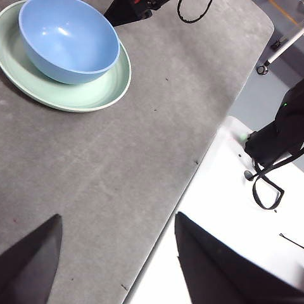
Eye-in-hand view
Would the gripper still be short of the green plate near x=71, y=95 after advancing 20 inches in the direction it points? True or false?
False
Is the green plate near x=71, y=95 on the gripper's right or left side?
Left
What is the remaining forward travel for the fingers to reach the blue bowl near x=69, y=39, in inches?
14.6 inches
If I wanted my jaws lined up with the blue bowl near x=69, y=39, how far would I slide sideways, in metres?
Left by 0.078 metres
